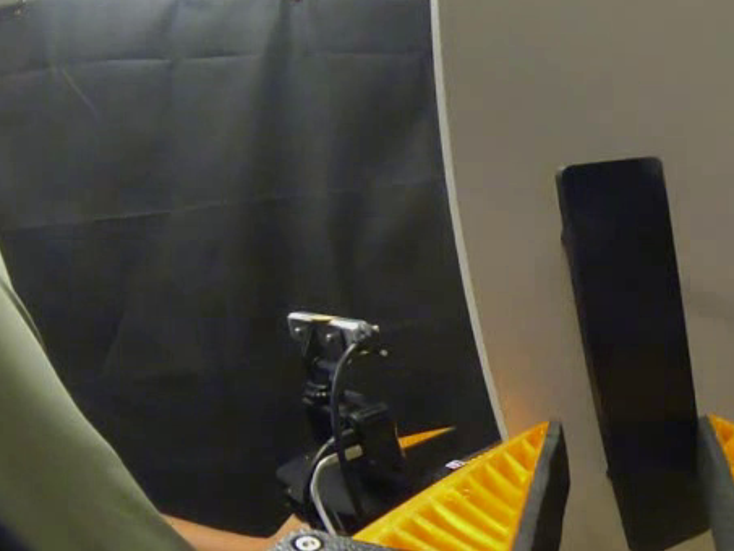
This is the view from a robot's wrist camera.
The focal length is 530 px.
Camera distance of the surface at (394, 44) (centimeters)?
I'd say 125.4 cm.
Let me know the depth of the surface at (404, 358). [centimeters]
130.4 cm from the camera.
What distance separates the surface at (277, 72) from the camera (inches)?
I'd say 48.6 in.
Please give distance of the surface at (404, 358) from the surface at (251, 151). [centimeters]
66.9 cm or so.
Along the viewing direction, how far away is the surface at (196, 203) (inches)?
47.6 in from the camera.
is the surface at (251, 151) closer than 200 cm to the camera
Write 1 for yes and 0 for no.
1
